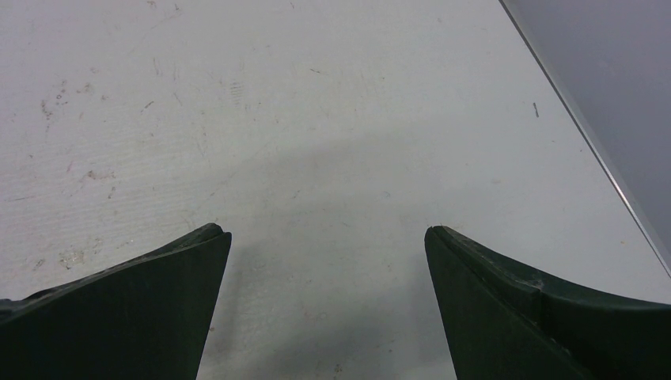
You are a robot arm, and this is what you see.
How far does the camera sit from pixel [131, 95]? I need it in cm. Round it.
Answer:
Its depth is about 21 centimeters.
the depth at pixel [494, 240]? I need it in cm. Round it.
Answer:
21 centimeters from the camera.
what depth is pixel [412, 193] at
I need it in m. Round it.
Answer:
About 0.21 meters.
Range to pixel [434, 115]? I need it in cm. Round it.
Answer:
24 centimeters from the camera.
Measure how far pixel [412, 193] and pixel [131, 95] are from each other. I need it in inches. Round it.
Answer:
About 7 inches.
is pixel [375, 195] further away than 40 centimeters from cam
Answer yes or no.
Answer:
no
